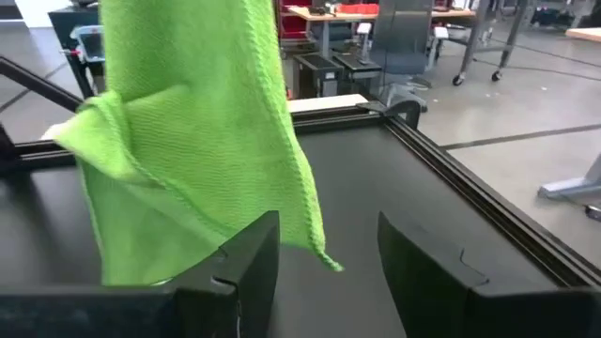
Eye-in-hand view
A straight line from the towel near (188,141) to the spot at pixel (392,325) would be 28 centimetres long.
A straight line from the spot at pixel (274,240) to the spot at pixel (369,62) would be 247 centimetres long.
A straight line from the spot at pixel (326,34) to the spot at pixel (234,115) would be 311 centimetres long.
